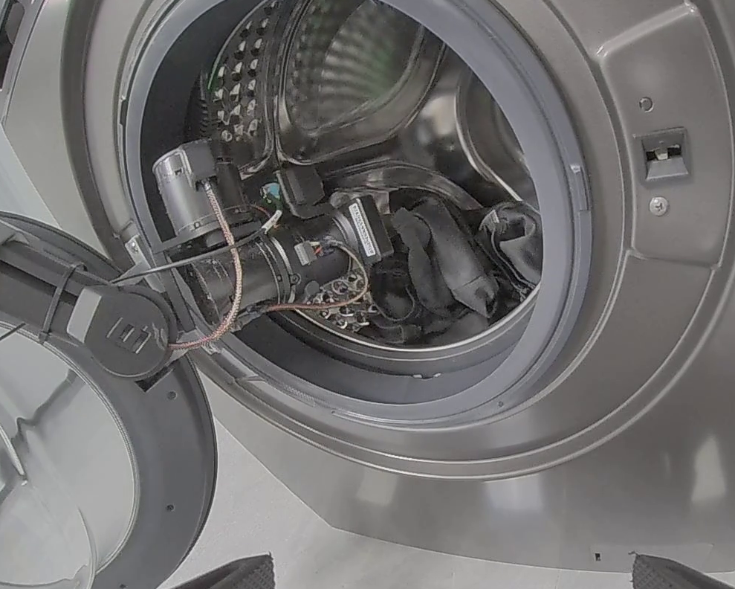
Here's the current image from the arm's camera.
Looking at this photo, what's the depth of the surface at x=144, y=269 (millimeters)? Digits only.
334

Looking at this photo, what's the depth of the surface at x=716, y=494 (millimeters)? Digits only.
189

Looking at this photo, what's the depth of the surface at x=455, y=504 (millimeters)? Digits only.
347

Looking at this photo, what's the depth of the surface at x=276, y=438 (millimeters)? Digits only.
428

Looking at this photo, what's the depth of the surface at x=353, y=139 (millimeters)? Digits only.
506

Looking at this photo, what's the depth of the surface at x=296, y=558 (millimeters)? Digits only.
541

What's the range from the camera to the surface at x=684, y=487 (millimeters)? Digits only.
200

